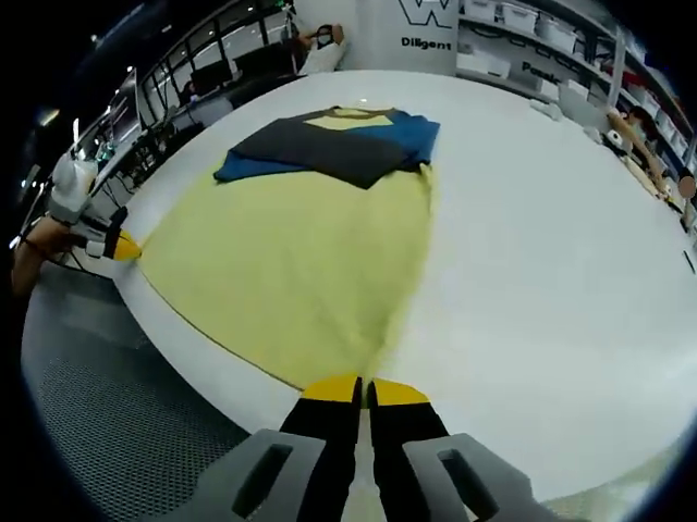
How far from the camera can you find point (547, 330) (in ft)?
0.43

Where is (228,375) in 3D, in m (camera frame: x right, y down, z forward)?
(-0.097, 0.076, 0.136)

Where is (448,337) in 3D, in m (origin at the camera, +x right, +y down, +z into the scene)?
(0.057, 0.043, 0.140)

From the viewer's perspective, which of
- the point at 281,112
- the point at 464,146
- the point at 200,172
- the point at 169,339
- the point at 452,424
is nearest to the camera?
the point at 452,424

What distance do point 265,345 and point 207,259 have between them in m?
0.12

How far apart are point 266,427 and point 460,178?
0.29m

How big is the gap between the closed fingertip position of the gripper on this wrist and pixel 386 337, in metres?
0.02

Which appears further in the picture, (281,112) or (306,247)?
(281,112)

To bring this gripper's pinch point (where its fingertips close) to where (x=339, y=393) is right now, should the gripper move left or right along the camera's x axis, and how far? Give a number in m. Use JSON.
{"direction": "left", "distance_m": 0.021}

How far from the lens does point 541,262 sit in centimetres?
16.2

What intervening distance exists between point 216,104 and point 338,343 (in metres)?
2.44

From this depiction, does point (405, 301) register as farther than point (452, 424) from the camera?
Yes

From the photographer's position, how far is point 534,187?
219mm

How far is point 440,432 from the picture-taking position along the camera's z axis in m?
0.06

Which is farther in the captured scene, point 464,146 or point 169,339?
point 464,146

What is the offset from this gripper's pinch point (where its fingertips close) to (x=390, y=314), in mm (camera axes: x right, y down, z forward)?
(8, -27, 24)

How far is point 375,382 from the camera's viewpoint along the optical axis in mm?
101

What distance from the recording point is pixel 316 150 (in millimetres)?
273

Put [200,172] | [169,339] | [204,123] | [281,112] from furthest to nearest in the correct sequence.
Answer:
[204,123]
[281,112]
[200,172]
[169,339]

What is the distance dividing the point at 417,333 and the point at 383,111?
1.287 feet

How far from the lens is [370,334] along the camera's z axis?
0.14 m

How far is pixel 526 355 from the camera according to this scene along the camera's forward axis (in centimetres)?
12.5

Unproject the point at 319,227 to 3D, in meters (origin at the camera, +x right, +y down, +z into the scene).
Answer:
(-0.037, -0.039, 0.200)

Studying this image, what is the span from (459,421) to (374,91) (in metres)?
0.67

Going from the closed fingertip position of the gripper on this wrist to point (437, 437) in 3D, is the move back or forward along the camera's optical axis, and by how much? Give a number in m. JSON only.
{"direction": "back", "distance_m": 0.069}

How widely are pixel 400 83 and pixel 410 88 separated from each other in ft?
0.29

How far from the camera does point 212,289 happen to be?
17.6 centimetres
